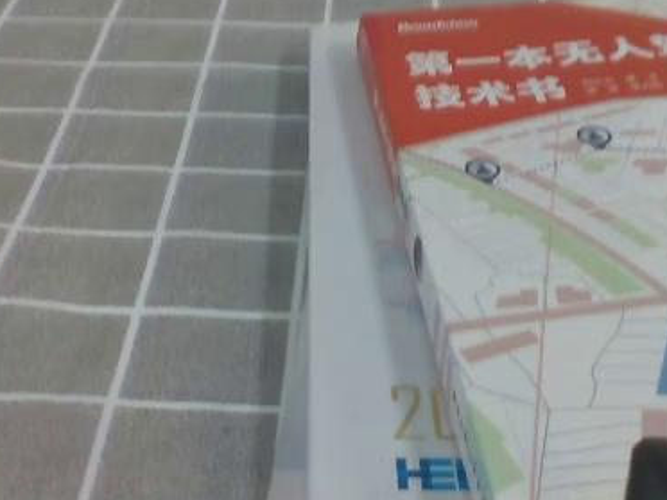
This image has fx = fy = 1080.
pixel of the map-cover book: (592,205)
